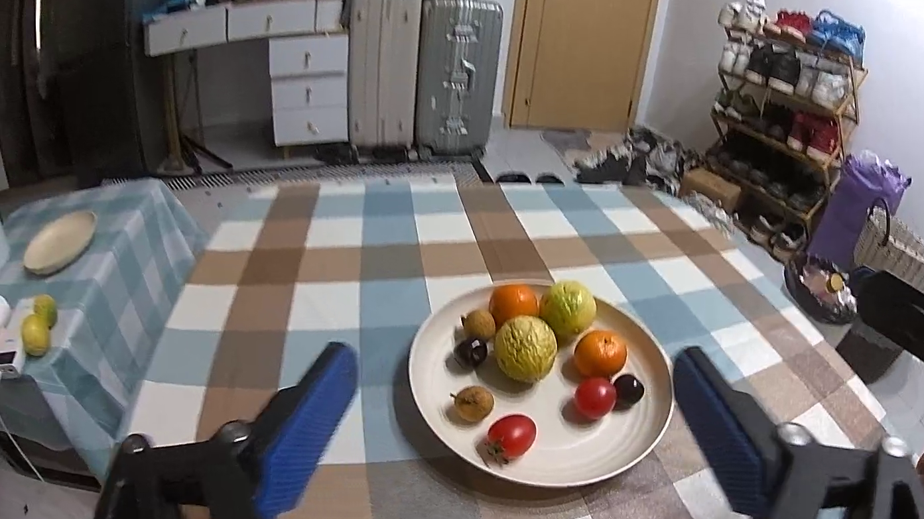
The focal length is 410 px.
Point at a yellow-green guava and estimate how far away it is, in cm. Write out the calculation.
Pixel: (568, 308)
Edges: (552, 284), (583, 331)
Size in the image = √((583 - 552)² + (331 - 284)²) = 56 px
Physical size ≈ 5.4 cm
Depth = focal length · physical size / size in the image = 410 · 5.4 / 56 = 39.5 cm
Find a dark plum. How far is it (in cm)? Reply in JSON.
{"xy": [628, 389], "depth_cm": 32.6}
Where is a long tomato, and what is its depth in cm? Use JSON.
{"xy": [510, 434], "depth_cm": 27.0}
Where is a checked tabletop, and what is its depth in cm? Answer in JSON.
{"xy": [366, 275], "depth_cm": 44.9}
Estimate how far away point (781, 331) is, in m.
0.451
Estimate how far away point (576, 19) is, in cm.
263.4
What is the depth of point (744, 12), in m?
1.689
